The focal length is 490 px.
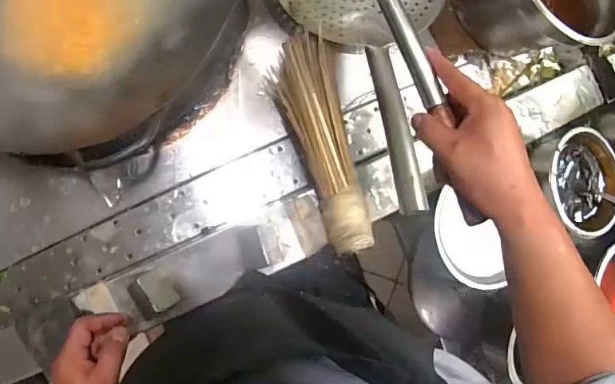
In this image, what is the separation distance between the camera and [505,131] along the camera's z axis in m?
0.367

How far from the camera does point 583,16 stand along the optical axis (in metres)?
0.724

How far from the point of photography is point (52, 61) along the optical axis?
1.731 ft

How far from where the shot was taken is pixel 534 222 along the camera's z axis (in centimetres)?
35.4

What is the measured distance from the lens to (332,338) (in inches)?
12.38

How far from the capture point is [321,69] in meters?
0.625

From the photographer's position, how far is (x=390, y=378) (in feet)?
0.883
